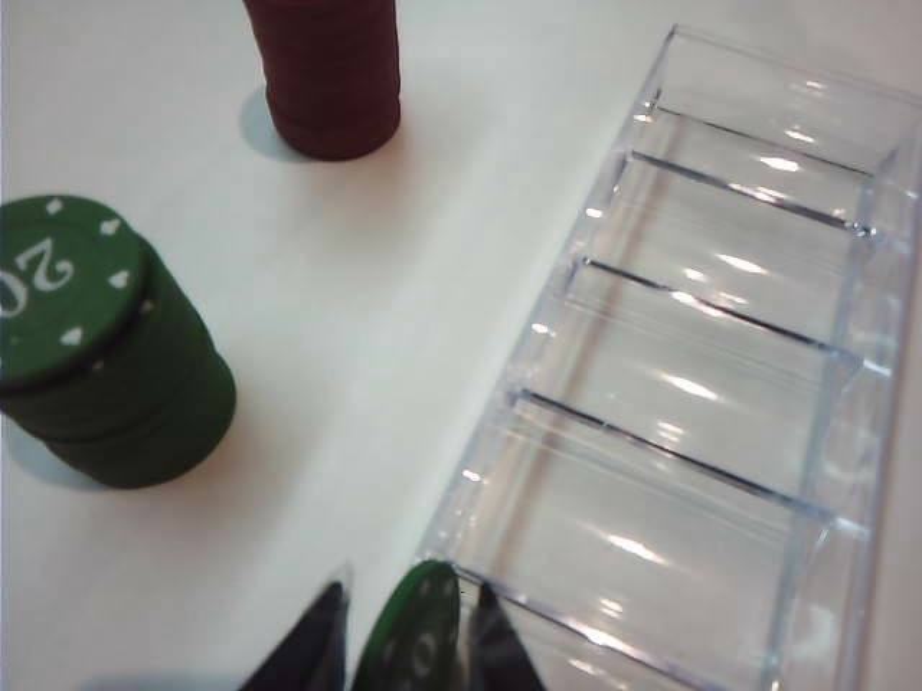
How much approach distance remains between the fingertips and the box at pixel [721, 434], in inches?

2.5

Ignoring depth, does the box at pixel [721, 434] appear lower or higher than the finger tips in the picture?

higher

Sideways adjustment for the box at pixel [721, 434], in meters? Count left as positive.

-0.068

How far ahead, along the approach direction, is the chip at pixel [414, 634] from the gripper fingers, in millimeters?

6

